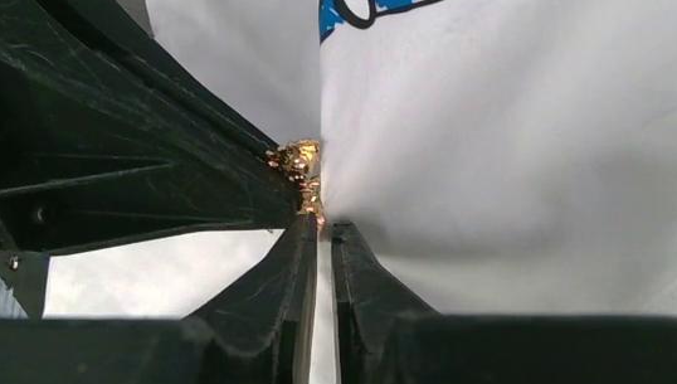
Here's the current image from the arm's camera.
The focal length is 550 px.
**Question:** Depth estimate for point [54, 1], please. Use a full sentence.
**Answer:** Point [54, 1] appears at a camera distance of 12.8 cm.

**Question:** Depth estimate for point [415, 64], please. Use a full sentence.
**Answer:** Point [415, 64] appears at a camera distance of 14.5 cm.

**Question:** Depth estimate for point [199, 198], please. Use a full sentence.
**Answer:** Point [199, 198] appears at a camera distance of 15.2 cm.

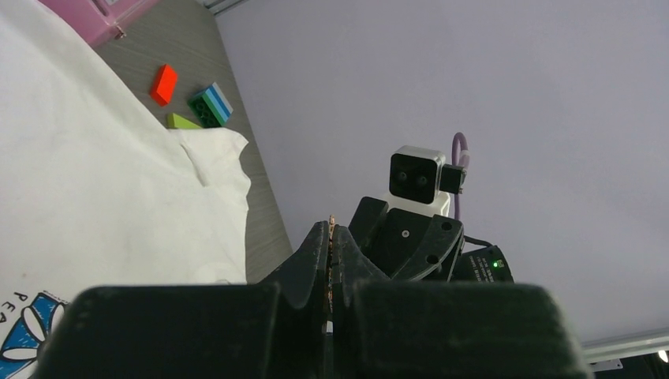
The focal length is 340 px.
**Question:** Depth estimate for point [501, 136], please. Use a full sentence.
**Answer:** Point [501, 136] appears at a camera distance of 72.1 cm.

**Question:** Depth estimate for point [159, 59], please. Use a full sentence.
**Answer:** Point [159, 59] appears at a camera distance of 55.7 cm.

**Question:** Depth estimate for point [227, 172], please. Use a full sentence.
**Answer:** Point [227, 172] appears at a camera distance of 61.5 cm.

